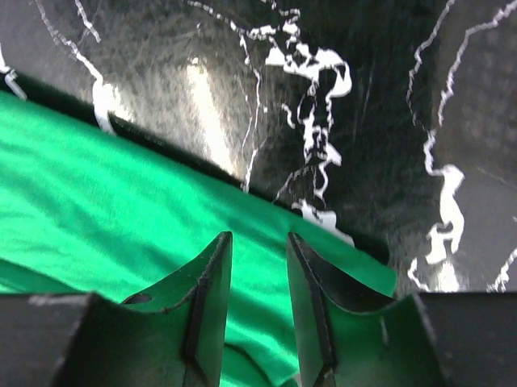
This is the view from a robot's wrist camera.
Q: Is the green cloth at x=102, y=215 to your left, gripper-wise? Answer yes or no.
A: Yes.
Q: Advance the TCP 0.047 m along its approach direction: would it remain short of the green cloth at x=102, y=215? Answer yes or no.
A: No.
